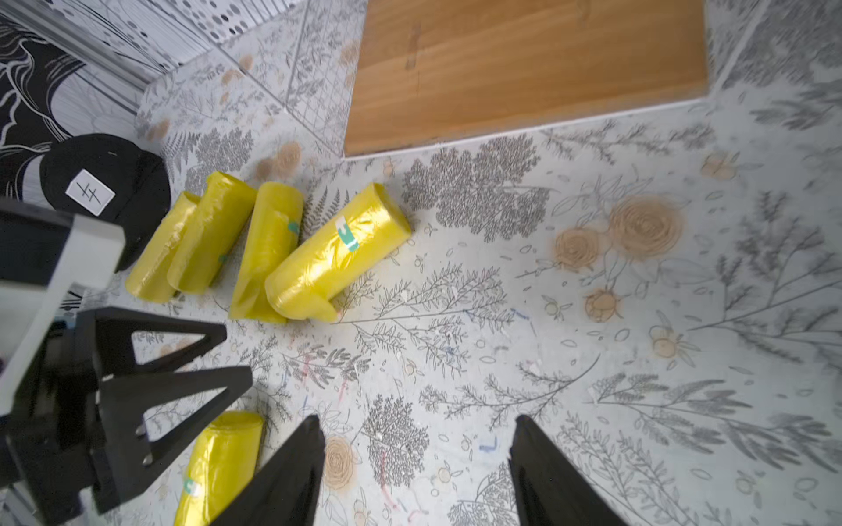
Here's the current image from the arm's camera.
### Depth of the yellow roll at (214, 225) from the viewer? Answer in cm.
34.0 centimetres

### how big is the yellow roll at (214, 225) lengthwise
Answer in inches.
5.5 inches

